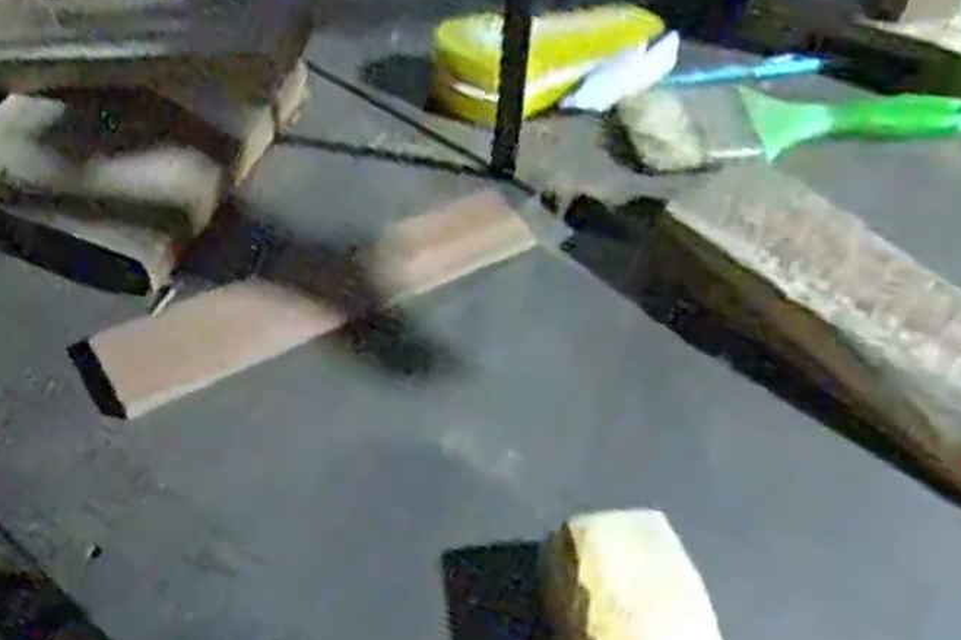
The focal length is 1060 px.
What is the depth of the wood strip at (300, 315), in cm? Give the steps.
Edge pixels: (87, 387), (512, 205)
Real span ≈ 22.8 cm
Apparent span = √((512 - 87)² + (387 - 205)²) = 462 px
Distance from the camera = focal length × real span / apparent span = 1060 × 22.8 / 462 = 52.3 cm
